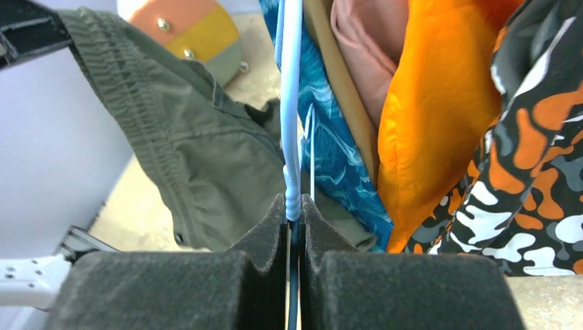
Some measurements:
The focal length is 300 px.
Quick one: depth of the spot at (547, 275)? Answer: Maybe 35.6 centimeters.
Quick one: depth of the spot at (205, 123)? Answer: Maybe 33.8 centimeters.
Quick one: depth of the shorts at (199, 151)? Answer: Maybe 33.8 centimeters.
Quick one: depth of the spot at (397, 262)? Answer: Maybe 3.4 centimeters.
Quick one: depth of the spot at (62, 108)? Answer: Maybe 65.8 centimeters.
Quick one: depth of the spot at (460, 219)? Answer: Maybe 25.7 centimeters.
